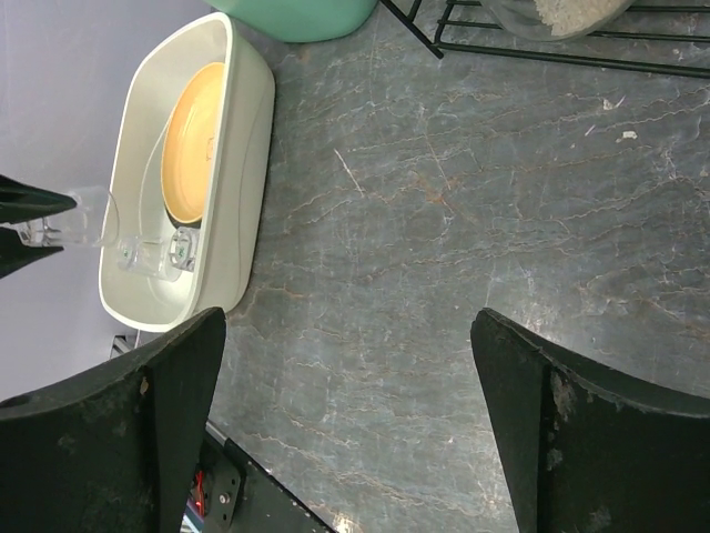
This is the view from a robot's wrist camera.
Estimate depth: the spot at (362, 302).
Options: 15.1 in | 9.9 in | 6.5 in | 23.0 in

15.1 in

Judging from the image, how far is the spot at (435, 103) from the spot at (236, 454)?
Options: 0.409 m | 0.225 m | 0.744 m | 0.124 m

0.409 m

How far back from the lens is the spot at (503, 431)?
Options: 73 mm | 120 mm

120 mm

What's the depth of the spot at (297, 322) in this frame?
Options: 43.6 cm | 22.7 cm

43.6 cm

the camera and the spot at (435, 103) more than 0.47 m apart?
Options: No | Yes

No

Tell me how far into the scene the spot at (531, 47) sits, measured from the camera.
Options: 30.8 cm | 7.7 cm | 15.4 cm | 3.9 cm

30.8 cm

